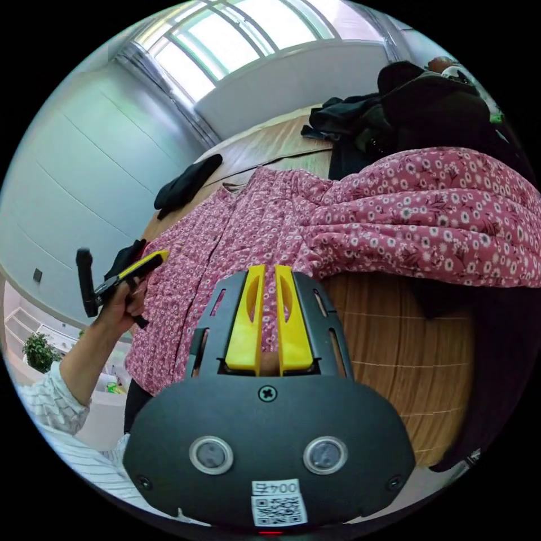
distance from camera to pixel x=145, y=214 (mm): 1525
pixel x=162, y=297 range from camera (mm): 416
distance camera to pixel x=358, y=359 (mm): 194
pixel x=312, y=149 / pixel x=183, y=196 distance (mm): 694
